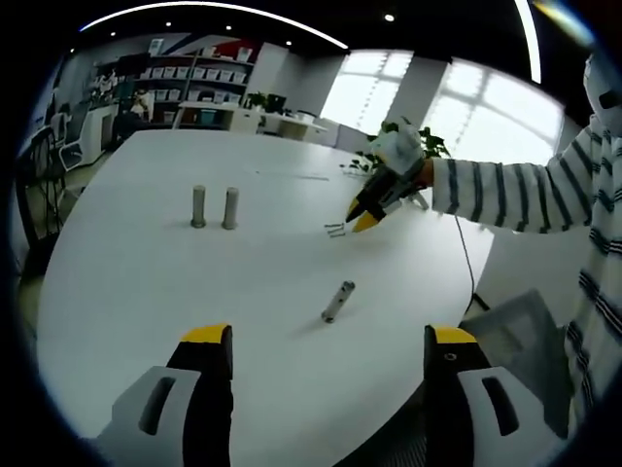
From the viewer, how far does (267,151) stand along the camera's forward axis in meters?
0.747

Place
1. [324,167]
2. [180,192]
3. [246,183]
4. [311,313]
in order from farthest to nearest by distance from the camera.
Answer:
[324,167] > [246,183] > [180,192] > [311,313]

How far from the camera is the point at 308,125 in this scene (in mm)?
2939

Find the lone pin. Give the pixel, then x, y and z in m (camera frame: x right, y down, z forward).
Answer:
[337, 303], at (0.014, 0.070, 0.216)

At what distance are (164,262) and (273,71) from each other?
574.4 centimetres

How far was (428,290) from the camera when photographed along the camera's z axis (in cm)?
36.1

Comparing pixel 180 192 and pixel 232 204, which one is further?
pixel 180 192

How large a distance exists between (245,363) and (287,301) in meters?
0.096

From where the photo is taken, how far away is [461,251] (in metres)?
0.636

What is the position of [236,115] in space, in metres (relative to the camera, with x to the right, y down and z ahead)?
(-1.190, -1.655, 2.232)

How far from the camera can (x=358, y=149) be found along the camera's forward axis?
175.1cm

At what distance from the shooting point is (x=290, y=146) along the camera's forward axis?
0.950 meters

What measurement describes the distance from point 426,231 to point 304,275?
1.723 feet

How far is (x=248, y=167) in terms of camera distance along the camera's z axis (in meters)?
0.542

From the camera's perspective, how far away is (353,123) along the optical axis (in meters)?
3.305

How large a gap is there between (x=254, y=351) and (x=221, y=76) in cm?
531.9

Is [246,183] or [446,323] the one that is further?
[246,183]

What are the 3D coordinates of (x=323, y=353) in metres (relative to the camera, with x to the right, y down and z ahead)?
(-0.002, 0.123, 0.197)
